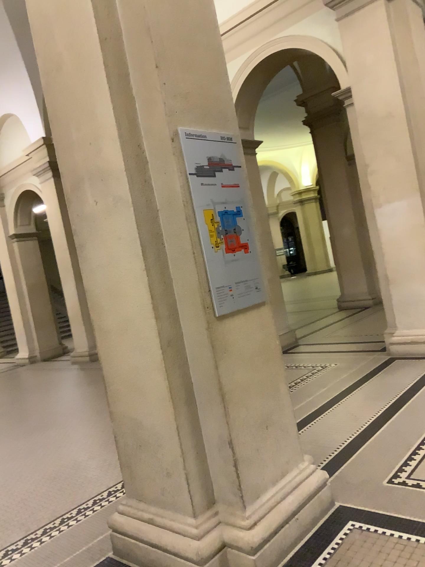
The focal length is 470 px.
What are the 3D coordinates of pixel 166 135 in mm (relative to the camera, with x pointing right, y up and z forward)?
(-214, 668, 2219)

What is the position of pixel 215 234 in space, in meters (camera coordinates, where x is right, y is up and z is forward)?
(0.02, 0.21, 2.30)

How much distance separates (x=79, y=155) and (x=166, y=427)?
56.4 inches

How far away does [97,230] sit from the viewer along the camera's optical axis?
241 cm

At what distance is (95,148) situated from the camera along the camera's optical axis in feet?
7.66

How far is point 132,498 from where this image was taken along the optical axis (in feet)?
8.36

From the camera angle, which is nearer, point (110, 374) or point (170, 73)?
point (170, 73)

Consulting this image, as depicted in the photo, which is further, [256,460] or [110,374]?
[110,374]

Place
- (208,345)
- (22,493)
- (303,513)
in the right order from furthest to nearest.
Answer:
1. (22,493)
2. (303,513)
3. (208,345)

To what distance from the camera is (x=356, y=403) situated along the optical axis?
4070mm

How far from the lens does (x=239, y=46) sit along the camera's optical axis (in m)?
2.61

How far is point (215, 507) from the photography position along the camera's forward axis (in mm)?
2271

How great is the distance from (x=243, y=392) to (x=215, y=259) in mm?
667

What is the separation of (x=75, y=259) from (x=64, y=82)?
2.98 feet

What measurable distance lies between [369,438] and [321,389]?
1268 mm

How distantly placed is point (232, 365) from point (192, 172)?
0.95 m

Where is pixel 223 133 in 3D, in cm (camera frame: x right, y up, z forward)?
(6, 75, 246)

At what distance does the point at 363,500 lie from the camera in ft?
8.40

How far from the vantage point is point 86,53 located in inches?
89.6

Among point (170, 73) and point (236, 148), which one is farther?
point (236, 148)

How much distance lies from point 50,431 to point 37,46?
3.80 meters

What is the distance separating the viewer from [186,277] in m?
2.28

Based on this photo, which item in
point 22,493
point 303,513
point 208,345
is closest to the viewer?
point 208,345
